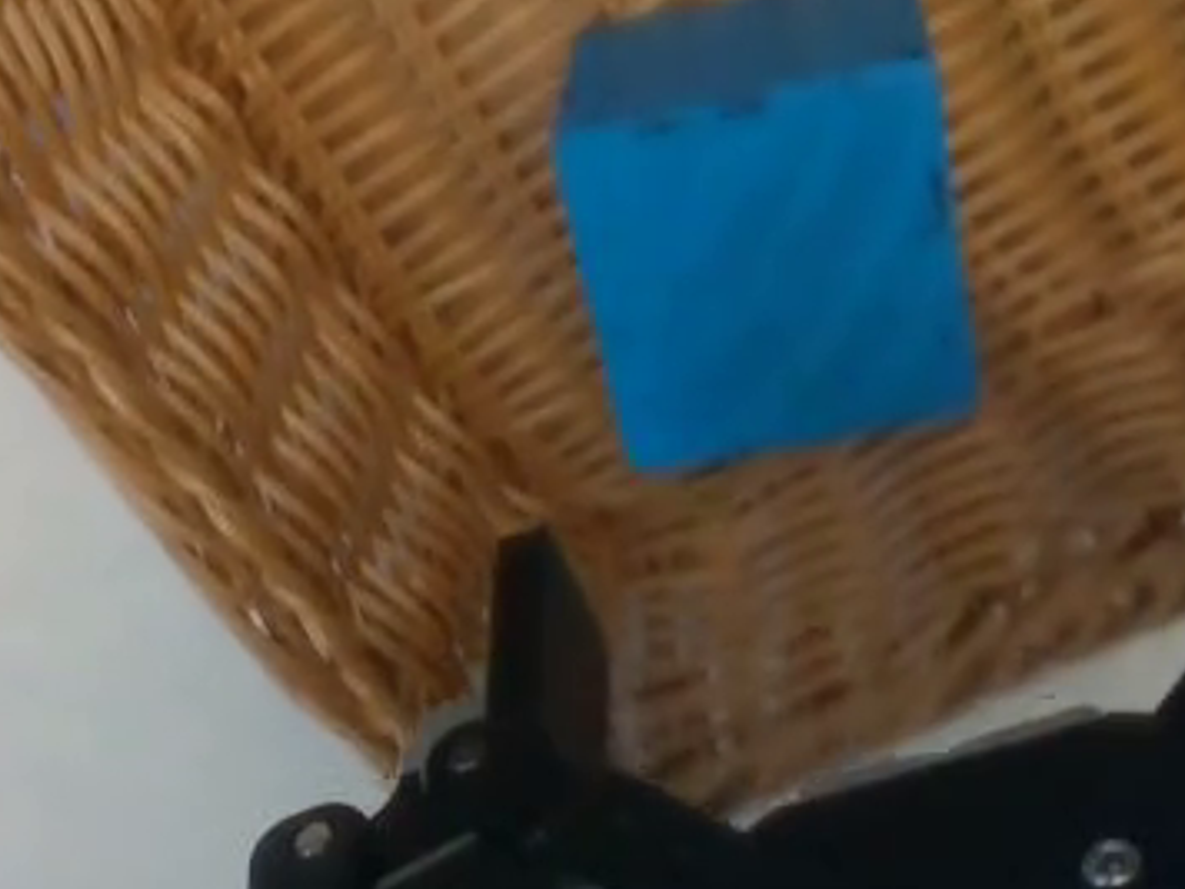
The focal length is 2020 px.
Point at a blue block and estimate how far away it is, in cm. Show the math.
Location: (770, 218)
Opposite edges: (574, 256), (958, 186)
Size in pixels = √((958 - 574)² + (256 - 186)²) = 390 px
Actual size ≈ 4.9 cm
Depth = focal length · actual size / size in pixels = 2020 · 4.9 / 390 = 25.4 cm
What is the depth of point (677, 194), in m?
0.258
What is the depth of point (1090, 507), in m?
0.299
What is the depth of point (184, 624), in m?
0.383
